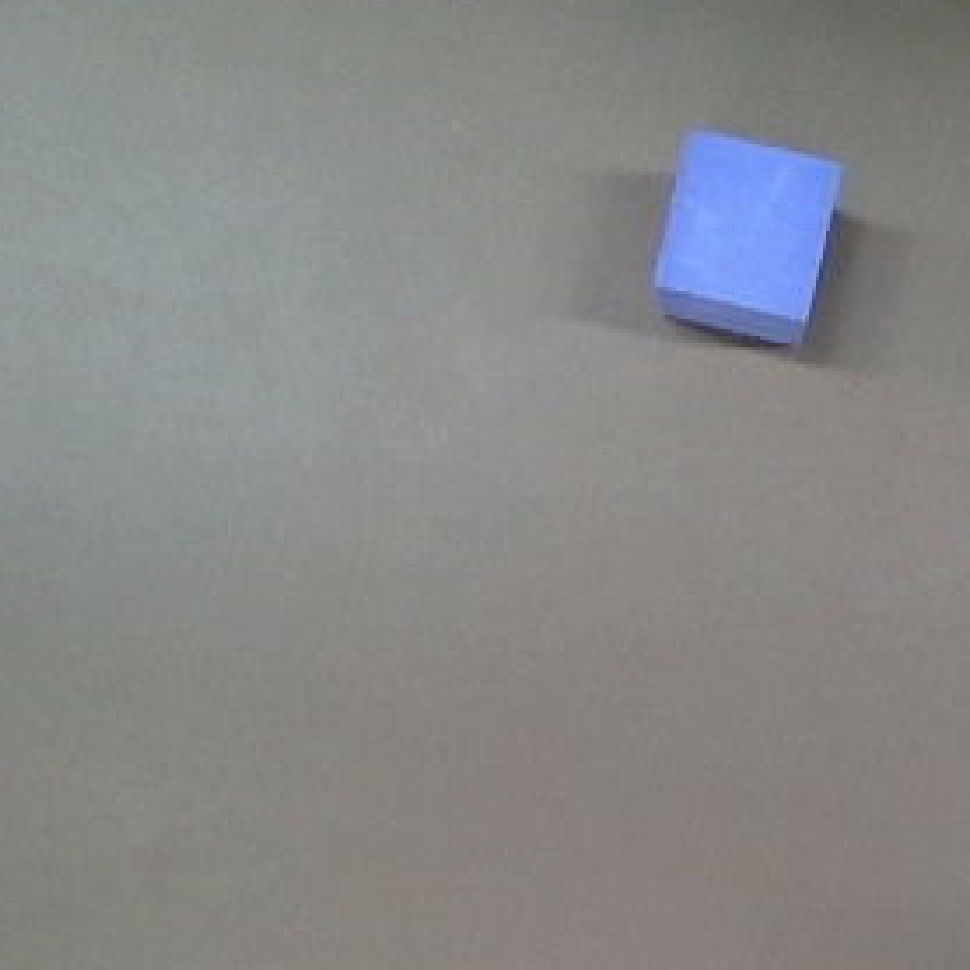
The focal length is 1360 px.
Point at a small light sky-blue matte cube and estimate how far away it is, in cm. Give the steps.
Position in the image: (751, 215)
Edges: (670, 221), (820, 254)
Size in pixels = sqrt((820 - 670)^2 + (254 - 221)^2) = 154 px
Actual size: about 5.8 cm
Depth = focal length * actual size / size in pixels = 1360 * 5.8 / 154 = 51.2 cm
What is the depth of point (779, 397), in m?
0.571
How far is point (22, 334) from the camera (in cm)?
57.3
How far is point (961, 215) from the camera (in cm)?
56.3
